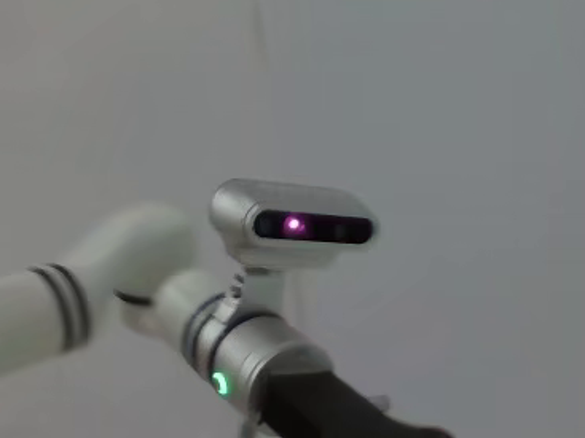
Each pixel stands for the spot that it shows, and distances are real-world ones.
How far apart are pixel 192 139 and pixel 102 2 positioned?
13.4 cm

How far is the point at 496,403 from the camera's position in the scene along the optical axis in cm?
87.5

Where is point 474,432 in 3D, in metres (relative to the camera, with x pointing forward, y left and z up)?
(0.874, -0.167, -0.197)

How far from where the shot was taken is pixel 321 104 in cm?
85.2

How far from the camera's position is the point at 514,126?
87.1 cm

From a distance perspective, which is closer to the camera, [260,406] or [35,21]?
[260,406]

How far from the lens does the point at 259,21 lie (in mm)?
844

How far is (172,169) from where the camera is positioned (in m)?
0.841

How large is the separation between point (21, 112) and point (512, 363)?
485 mm

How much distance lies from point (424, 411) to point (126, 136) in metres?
0.360

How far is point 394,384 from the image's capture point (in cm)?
86.7

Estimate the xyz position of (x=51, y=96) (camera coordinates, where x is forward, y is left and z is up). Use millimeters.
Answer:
(831, 201, 102)

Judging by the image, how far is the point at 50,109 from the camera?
83.1cm

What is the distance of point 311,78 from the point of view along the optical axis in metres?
0.850

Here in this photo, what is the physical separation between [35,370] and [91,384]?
4.7 cm

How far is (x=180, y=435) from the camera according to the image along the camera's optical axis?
0.834 meters

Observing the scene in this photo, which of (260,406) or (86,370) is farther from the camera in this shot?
(86,370)

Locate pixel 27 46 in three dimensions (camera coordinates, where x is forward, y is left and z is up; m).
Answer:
(0.829, 0.219, 0.143)

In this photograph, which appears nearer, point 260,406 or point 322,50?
point 260,406

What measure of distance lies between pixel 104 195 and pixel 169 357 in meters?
0.150

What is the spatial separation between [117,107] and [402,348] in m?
0.327
